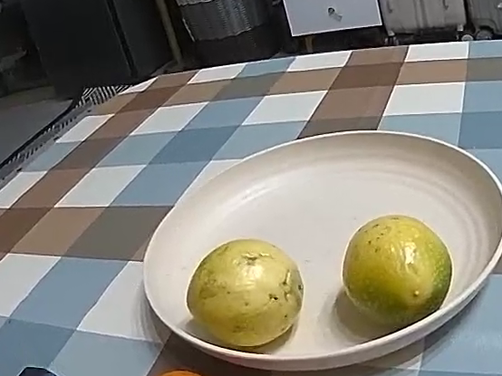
the white plate located at 303,197 is the destination; in depth from the camera, the yellow-green fruit located at 247,291 goes farther
Along the image's vertical axis, the yellow-green fruit located at 247,291 is displaced from the white plate located at 303,197 in this direction: down.
